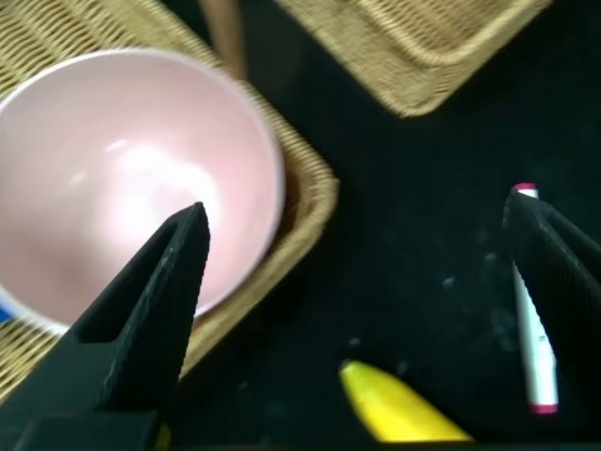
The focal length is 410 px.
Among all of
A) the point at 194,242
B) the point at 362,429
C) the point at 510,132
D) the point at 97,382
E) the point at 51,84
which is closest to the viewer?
the point at 97,382

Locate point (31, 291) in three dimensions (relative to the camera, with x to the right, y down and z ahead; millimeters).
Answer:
(-127, 31, 198)

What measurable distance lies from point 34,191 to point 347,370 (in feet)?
0.672

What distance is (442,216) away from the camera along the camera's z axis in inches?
11.24

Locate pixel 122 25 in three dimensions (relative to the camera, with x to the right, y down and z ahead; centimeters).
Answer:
(-12.9, -14.5, 29.8)

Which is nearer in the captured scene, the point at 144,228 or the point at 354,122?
the point at 144,228

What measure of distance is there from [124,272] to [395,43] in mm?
226

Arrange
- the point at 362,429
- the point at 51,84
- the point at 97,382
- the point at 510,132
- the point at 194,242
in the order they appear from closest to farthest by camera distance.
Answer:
the point at 97,382 < the point at 194,242 < the point at 51,84 < the point at 362,429 < the point at 510,132

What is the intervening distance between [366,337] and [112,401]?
216mm

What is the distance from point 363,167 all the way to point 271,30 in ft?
0.438

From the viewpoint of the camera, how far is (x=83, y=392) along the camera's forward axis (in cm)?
6.7

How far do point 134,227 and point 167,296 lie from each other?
182 mm

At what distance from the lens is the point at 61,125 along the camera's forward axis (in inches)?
9.03

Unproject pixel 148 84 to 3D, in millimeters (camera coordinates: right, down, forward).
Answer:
(-86, -80, 233)

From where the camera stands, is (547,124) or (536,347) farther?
(547,124)

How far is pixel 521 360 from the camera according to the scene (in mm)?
262

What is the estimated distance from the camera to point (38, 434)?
5.9 cm

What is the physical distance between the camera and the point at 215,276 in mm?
220

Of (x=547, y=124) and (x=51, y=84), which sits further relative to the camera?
(x=547, y=124)

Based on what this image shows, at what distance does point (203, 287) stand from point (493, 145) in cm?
23.4

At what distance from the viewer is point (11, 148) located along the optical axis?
21.3 cm

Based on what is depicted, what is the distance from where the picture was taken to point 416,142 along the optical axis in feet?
0.981

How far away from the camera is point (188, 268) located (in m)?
0.103
